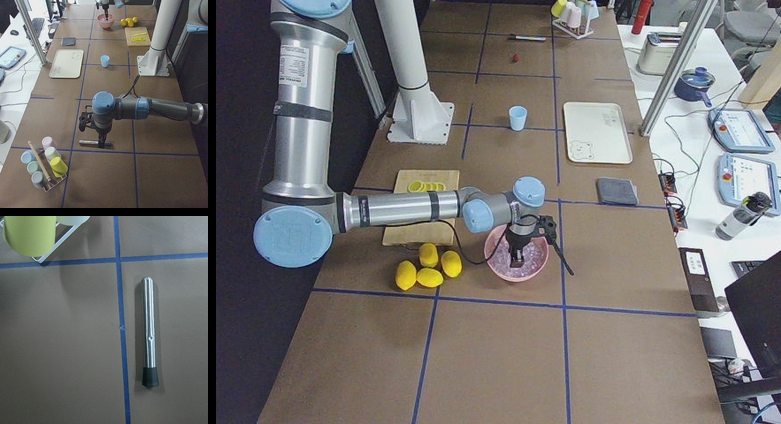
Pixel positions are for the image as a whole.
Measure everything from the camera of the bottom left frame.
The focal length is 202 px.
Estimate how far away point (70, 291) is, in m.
0.396
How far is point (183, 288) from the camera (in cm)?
40.3
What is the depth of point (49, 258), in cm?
39.6
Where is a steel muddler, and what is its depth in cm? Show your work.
Pixel: (148, 333)
Opposite edges: (149, 277), (150, 387)
Span in the image = √((150 - 149)² + (387 - 277)²) = 110 px
Actual span ≈ 20.7 cm
Distance from the camera = focal length · actual span / span in the image = 202 · 20.7 / 110 = 38.0 cm
